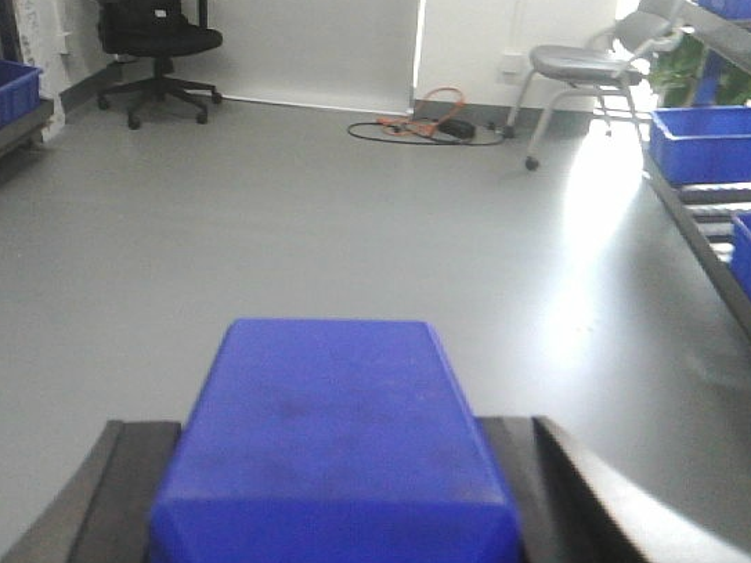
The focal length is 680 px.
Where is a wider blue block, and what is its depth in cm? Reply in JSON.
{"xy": [332, 501], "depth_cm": 7.7}
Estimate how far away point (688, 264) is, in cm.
223.6
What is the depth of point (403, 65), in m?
3.423
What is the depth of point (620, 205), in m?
2.609
